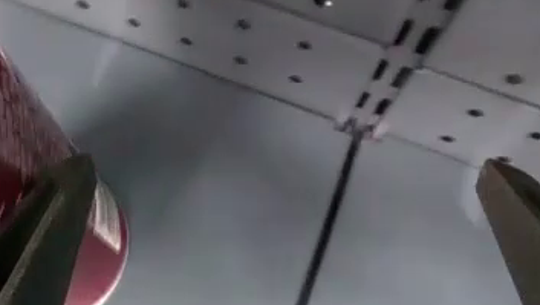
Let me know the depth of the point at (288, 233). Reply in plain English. 0.212 metres.
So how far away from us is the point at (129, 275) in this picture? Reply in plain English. 0.203 metres or so.
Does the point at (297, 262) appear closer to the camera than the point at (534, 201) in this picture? No.
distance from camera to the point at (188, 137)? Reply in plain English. Around 0.224 metres.
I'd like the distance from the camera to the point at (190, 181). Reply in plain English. Roughly 0.218 metres from the viewpoint.
